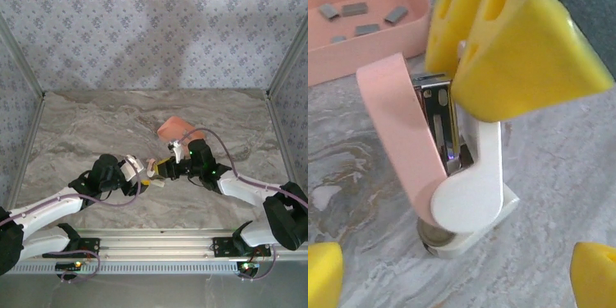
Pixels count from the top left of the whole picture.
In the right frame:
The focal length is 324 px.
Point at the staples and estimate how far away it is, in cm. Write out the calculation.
Location: (355, 10)
Edge pixels: (342, 11), (367, 7)
Apparent span = √((367 - 342)² + (11 - 7)²) = 25 px
Actual span ≈ 2.7 cm
Depth = focal length · actual span / apparent span = 324 · 2.7 / 25 = 35.0 cm
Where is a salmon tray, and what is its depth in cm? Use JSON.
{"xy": [309, 75], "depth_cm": 28.4}
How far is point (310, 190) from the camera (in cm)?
24.2
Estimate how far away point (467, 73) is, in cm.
8.6
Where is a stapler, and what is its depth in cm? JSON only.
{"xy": [460, 181], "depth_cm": 10.6}
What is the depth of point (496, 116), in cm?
9.4
